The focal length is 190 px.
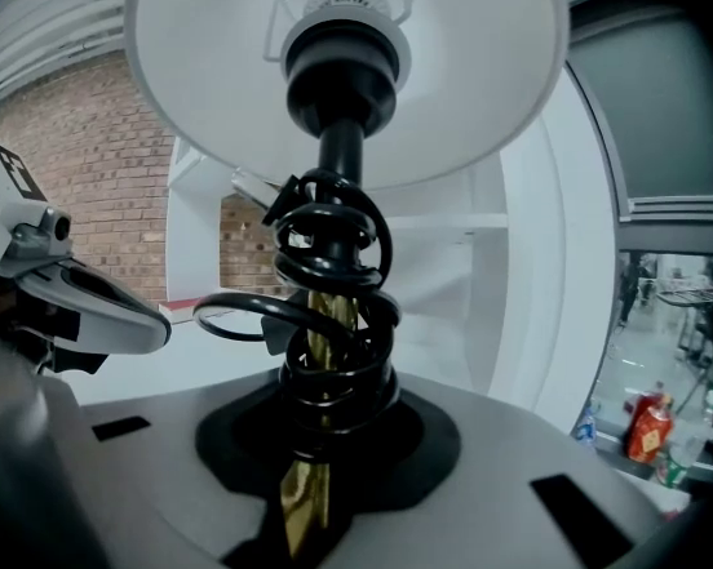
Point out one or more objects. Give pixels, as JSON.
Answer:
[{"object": "brass stem", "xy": [310, 485]}]

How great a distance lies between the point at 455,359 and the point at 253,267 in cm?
94.7

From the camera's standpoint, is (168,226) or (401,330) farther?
(168,226)

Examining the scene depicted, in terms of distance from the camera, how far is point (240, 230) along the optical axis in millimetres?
869

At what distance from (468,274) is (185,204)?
1.004 metres

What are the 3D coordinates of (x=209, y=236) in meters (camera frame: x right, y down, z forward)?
(-0.633, -0.203, 0.696)

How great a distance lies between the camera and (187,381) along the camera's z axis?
0.247 metres

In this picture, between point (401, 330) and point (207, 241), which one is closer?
point (401, 330)

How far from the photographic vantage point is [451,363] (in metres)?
0.351

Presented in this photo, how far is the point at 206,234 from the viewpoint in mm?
677

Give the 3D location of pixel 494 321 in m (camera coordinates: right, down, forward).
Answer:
(0.172, 0.048, 0.221)

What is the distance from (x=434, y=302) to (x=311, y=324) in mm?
504

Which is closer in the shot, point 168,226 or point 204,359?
point 204,359

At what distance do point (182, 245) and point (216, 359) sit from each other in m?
0.565

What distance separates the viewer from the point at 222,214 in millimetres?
809

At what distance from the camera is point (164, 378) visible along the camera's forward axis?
23.3 centimetres

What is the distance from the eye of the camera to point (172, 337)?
0.382 meters

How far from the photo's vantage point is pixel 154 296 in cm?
68.1
